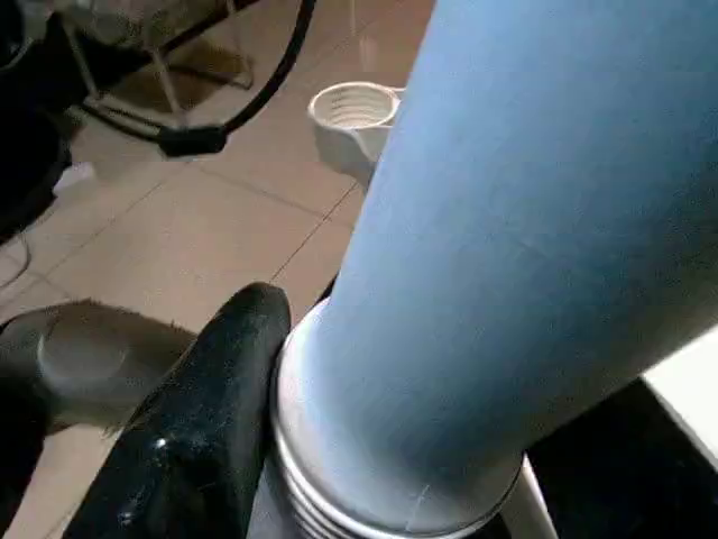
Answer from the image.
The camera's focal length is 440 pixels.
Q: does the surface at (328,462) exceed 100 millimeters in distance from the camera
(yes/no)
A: No.
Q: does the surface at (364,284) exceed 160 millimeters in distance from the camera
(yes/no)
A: No.
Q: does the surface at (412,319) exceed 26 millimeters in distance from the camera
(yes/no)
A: Yes.
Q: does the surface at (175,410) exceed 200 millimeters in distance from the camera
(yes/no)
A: No.
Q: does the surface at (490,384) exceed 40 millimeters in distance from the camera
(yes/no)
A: Yes.
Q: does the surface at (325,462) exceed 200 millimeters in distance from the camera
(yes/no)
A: No.
